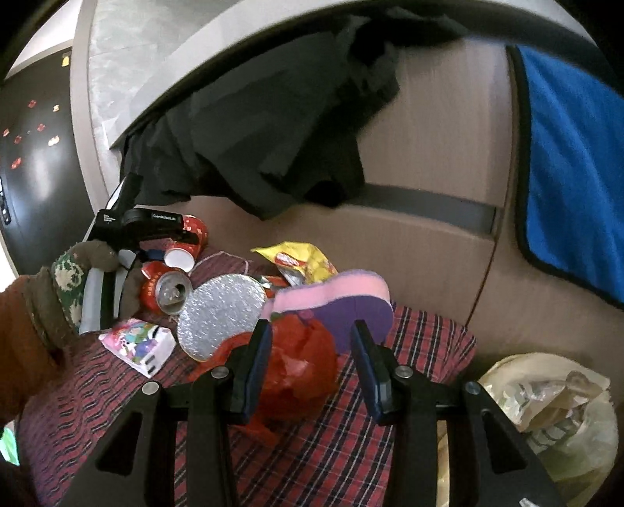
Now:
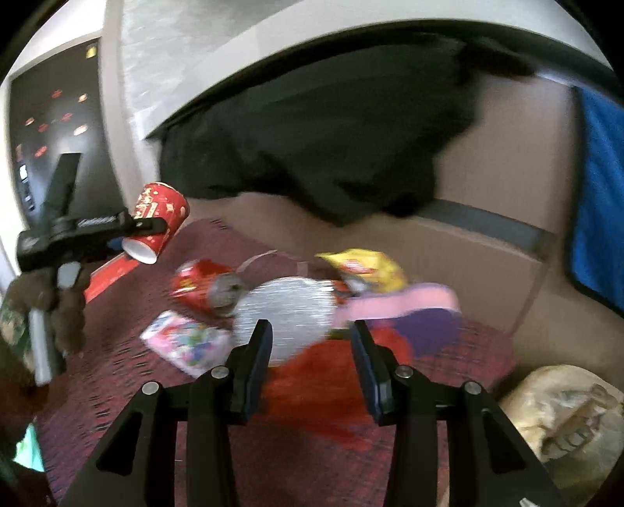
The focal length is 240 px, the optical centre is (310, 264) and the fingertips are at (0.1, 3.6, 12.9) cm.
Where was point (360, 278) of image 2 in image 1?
[292, 271]
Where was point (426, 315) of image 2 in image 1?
[351, 303]
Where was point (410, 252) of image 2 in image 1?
[344, 242]
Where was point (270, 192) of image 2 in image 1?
[215, 194]
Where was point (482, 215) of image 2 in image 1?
[419, 196]
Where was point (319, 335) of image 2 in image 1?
[248, 327]
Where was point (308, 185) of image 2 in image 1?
[233, 183]
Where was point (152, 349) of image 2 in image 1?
[109, 349]
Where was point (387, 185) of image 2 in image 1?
[305, 175]
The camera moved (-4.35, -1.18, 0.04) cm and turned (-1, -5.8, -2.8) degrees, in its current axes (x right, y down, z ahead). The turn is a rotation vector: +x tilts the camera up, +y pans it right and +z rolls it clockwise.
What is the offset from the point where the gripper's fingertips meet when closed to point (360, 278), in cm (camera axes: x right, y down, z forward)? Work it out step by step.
In image 1: (292, 271)
Lens distortion: small
Corrected for the turn = (292, 271) rotated by (1, 5.8, 2.8) degrees = (316, 267)
Parallax in x = 316 - 360 = -44 px
Pixels from centre = 316 - 310 = 6 px
Depth = (focal length * move right - pixels from centre * move ahead) / parallax = (240 * (-4.35) - 6 * 0.04) / (-44) = (-1044 - 0.24) / (-44) = -1044.24 / (-44) = 23.7 cm
Right of the camera = (x - centre x) * depth / focal length = (360 - 310) * 23.7 / 240 = 4.9 cm
Down from the camera = (y - centre y) * depth / focal length = (278 - 264) * 23.7 / 240 = 1.4 cm
From the fingertips = (right, down, depth) - fingertips = (4.9, 1.4, 23.7) - (0.1, 3.6, 12.9) = (4.8, -2.2, 10.8) cm
Between the fingers? no
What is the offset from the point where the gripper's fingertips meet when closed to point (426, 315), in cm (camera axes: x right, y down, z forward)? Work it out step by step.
In image 1: (351, 303)
Lens distortion: too large to triangulate
Depth by eye ~ 16.6 cm
Right of the camera ~ 8.9 cm
Down from the camera ~ 3.9 cm
From the fingertips = (right, down, depth) - fingertips = (8.9, 3.9, 16.6) - (0.1, 3.6, 12.9) = (8.8, 0.3, 3.7) cm
Between the fingers? no
